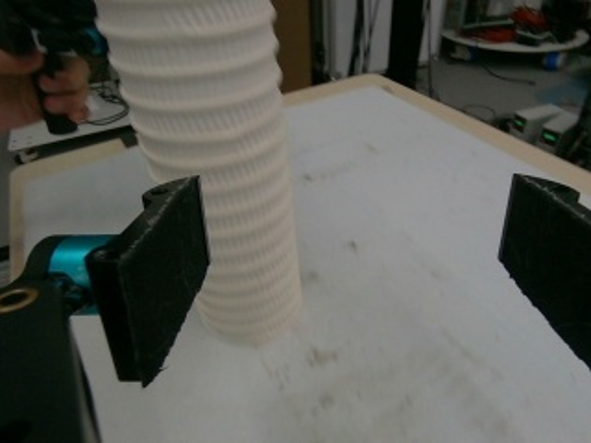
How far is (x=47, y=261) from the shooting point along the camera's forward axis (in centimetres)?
8.2

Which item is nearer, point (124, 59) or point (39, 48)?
point (124, 59)

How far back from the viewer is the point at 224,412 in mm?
250

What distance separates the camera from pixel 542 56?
260.4cm

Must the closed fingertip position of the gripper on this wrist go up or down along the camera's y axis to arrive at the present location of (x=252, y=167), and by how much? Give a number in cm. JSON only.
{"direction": "up", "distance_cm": 3.4}

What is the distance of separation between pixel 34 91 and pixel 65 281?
33.9cm

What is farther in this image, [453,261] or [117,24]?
[453,261]

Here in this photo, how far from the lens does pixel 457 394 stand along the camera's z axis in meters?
0.25

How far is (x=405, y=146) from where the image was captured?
49.0 cm

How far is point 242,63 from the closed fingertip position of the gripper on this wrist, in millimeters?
104

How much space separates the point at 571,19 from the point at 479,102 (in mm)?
1258

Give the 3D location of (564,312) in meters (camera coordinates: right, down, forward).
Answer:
(0.060, 0.020, 0.085)

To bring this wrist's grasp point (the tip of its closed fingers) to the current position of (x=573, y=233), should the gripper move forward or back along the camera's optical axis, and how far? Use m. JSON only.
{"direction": "back", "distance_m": 0.031}

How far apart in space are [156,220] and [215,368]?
0.21m

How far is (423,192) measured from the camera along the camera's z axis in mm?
412

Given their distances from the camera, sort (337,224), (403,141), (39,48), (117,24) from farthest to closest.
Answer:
(403,141), (337,224), (39,48), (117,24)

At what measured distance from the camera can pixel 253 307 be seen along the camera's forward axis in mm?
263

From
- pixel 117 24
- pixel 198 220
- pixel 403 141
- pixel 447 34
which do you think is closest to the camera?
pixel 198 220

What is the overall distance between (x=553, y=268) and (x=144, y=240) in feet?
0.29

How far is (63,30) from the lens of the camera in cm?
27.2

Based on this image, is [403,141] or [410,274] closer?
[410,274]

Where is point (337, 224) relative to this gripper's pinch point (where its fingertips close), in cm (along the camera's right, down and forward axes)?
(2.4, -0.4, 27.2)

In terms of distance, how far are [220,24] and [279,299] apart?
0.568ft

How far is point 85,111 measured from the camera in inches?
14.28

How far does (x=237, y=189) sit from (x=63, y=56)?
22.4cm

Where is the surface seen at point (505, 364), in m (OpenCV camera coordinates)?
(0.140, 0.096, 0.258)

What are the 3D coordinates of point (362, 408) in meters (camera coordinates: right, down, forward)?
(0.042, 0.115, 0.244)
